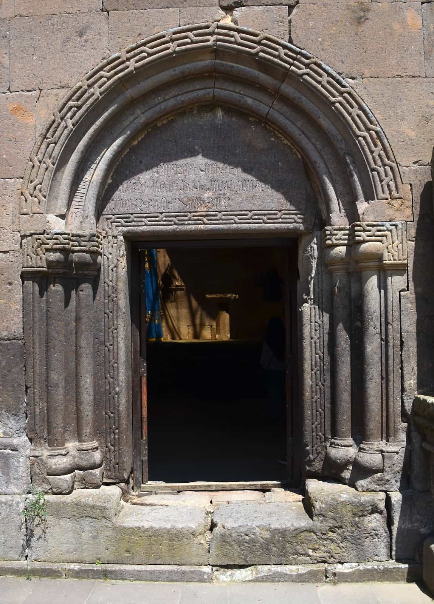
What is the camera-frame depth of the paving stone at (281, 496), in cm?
385.0
